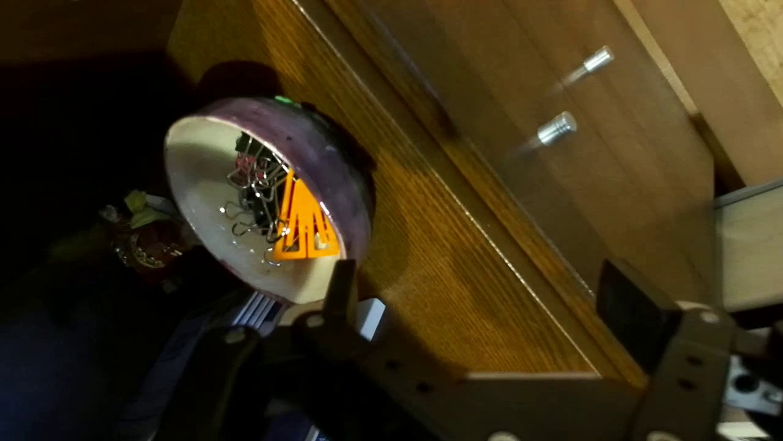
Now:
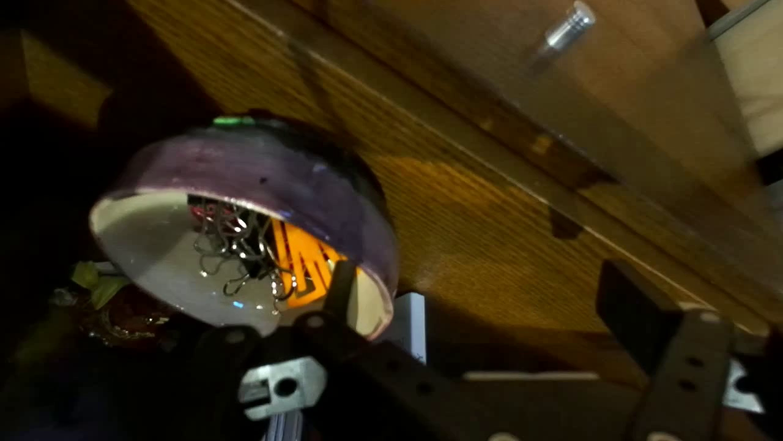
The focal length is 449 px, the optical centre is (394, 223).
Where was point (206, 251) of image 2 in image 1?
[233, 195]
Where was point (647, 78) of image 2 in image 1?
[624, 196]
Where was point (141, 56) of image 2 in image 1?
[247, 43]
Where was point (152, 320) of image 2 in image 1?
[169, 248]
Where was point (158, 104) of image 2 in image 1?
[245, 80]
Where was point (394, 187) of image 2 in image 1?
[384, 194]
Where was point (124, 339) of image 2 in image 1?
[140, 261]
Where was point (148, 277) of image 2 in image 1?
[184, 198]
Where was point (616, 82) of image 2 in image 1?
[589, 185]
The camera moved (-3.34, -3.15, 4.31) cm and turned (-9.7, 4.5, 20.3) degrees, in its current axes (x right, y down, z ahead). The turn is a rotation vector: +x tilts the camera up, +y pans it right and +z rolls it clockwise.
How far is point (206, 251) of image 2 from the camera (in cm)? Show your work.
Match in image 1: (233, 195)
Lens distortion: small
Corrected for the turn = (233, 195) rotated by (9.7, -4.5, -20.3) degrees = (177, 184)
Disparity in y = 184 - 251 = -67 px
Pixels from centre = 184 - 223 = -39 px
Depth = (focal length × move down - pixels from centre × move ahead) / disparity = (449 × (-3.15) - (-39) × 4.31) / (-67) = (-1414.35 - (-168.09)) / (-67) = -1246.26 / (-67) = 18.6 cm
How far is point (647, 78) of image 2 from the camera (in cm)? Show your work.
Match in image 1: (624, 196)
Lens distortion: small
Corrected for the turn = (624, 196) rotated by (9.7, -4.5, -20.3) degrees = (553, 49)
Disparity in x = 553 - 647 = -94 px
Pixels from centre = 553 - 394 = 159 px
Depth = (focal length × move right - pixels from centre × move ahead) / disparity = (449 × (-3.34) - 159 × 4.31) / (-94) = (-1499.66 - 685.29) / (-94) = -2184.95 / (-94) = 23.2 cm
